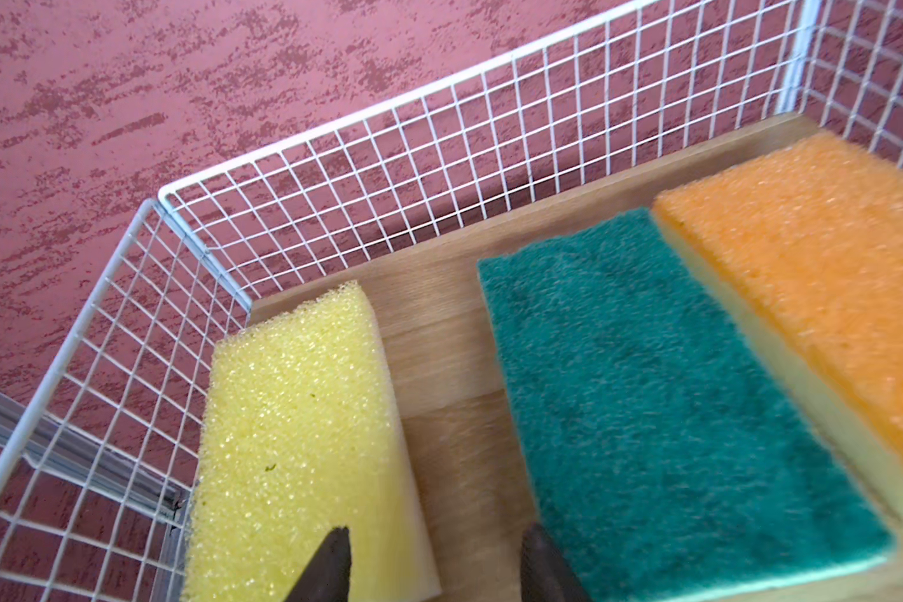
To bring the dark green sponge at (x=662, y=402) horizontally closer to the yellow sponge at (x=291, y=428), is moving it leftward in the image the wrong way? no
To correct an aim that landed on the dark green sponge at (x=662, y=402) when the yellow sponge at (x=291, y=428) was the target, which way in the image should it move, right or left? left
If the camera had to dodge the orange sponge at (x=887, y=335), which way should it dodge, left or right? left
